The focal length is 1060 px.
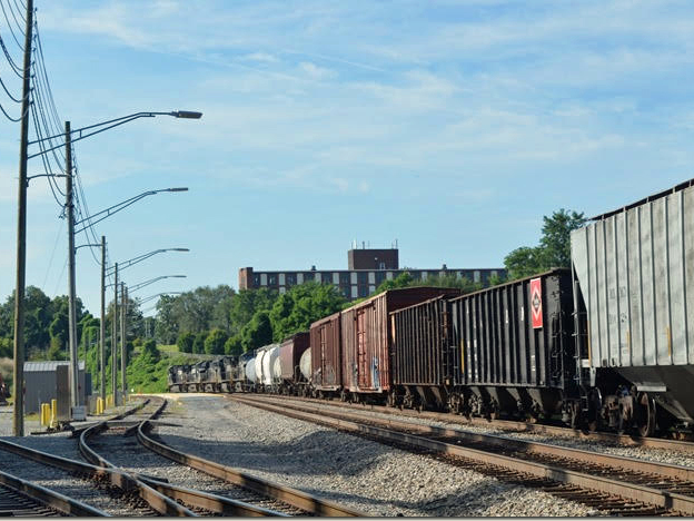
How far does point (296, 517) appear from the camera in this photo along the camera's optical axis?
1140 centimetres

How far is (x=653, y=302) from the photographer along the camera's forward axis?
1631 centimetres

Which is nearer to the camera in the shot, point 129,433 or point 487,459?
point 487,459

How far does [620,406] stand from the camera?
62.3 feet

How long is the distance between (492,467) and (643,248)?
421 centimetres

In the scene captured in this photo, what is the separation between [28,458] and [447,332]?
1190cm

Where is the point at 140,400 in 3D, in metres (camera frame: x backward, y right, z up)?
(-75.96, -14.89, -10.08)

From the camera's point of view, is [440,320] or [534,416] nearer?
[534,416]

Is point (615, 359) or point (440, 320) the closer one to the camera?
point (615, 359)

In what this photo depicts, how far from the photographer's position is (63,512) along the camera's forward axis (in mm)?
12192

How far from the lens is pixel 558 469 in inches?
531

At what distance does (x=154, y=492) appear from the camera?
40.8 ft

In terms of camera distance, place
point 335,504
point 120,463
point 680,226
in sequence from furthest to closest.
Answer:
point 120,463, point 680,226, point 335,504

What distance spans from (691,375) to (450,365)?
12.4 metres

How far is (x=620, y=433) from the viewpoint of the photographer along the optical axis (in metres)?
18.8

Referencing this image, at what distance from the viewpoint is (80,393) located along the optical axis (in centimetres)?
3919

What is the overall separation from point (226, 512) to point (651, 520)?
14.8ft

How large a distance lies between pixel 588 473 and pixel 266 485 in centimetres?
429

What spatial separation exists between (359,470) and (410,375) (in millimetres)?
14319

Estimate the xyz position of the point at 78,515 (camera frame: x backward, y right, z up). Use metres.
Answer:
(-11.79, -3.01, -2.86)

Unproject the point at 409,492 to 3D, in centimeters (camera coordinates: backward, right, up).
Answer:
(-1442, 86, -317)

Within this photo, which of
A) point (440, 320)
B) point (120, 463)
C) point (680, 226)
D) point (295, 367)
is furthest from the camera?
point (295, 367)

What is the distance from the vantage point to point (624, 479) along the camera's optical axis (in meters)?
13.3
